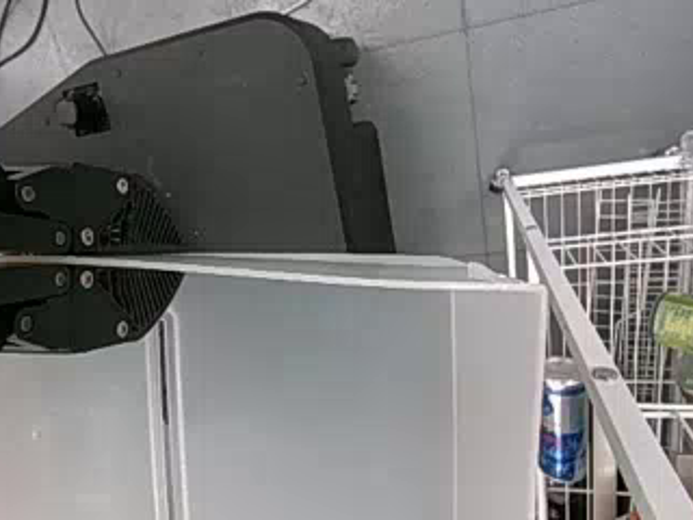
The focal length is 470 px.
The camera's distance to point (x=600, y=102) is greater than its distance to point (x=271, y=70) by 23 cm.
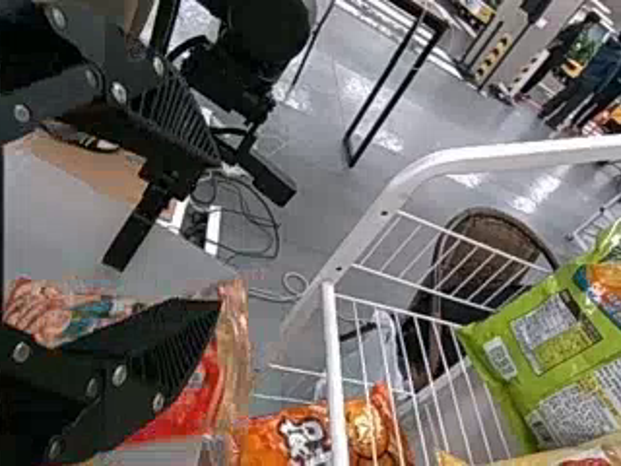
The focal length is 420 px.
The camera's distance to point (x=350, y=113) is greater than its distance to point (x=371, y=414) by 242 cm.
